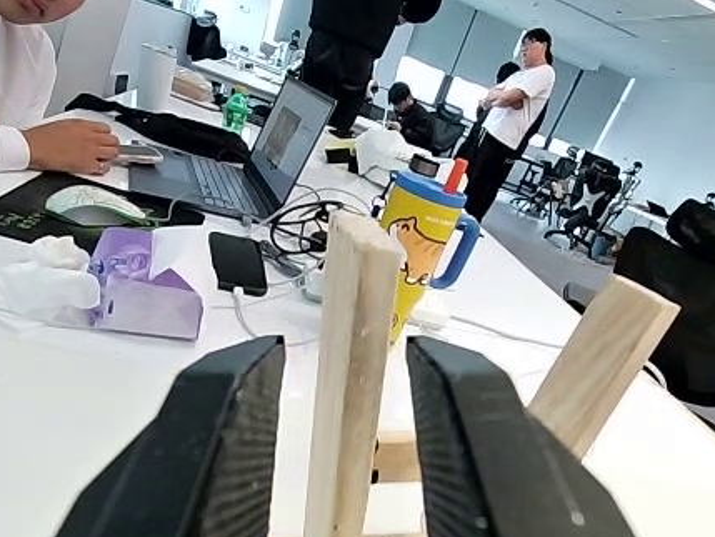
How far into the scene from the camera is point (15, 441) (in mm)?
323

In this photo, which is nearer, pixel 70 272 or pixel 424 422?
pixel 424 422

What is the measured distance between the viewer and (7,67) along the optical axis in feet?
2.917

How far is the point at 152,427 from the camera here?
2.53 inches

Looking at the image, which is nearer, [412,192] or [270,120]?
[412,192]

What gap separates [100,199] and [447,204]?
18.11 inches

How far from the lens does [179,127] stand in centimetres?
122.6

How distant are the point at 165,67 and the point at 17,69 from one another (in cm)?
50.5

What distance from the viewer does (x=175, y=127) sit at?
1.214 m

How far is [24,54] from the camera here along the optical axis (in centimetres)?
91.8

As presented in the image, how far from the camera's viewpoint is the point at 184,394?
69mm

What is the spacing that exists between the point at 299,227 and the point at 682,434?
0.684m

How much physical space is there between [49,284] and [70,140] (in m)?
0.463

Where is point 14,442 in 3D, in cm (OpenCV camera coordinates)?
(-22.9, 11.6, 32.1)

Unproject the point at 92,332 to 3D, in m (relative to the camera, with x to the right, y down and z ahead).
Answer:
(-0.248, 0.060, 0.461)

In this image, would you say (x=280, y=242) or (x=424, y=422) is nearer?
(x=424, y=422)

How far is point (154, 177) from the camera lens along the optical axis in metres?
0.936
